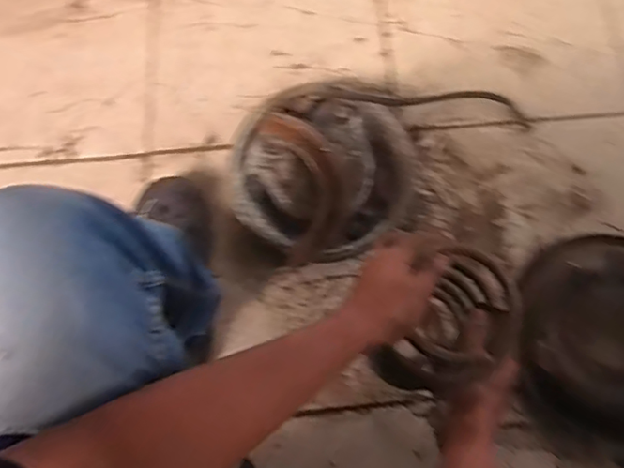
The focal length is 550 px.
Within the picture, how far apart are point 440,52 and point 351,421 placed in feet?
2.00

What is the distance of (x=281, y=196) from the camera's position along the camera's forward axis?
2.765ft

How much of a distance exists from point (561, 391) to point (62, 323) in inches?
24.46

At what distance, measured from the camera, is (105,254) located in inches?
15.84

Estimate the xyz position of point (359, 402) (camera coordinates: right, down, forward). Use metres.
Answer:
(0.067, 0.228, 0.772)

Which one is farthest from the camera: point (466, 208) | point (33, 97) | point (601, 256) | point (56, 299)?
point (33, 97)

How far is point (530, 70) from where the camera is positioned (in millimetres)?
890

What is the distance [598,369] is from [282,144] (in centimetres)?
53.9

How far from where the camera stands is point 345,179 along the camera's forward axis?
825mm

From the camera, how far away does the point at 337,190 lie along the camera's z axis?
31.15 inches

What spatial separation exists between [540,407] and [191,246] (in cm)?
53.5

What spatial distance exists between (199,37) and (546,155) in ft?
2.02

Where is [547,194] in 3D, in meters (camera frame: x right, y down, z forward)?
(0.371, -0.063, 0.836)

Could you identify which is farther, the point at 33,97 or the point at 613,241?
the point at 33,97

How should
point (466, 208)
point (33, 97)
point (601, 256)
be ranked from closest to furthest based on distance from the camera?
point (601, 256), point (466, 208), point (33, 97)

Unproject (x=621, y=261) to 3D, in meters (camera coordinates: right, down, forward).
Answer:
(0.437, 0.038, 0.753)

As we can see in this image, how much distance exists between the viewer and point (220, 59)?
923mm

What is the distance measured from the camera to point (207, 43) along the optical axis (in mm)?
932

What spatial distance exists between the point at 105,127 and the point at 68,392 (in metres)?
0.64

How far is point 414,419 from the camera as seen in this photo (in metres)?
0.74

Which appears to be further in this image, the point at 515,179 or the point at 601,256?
the point at 515,179

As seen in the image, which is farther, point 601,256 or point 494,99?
point 494,99

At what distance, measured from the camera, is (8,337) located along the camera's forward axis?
35.0 centimetres
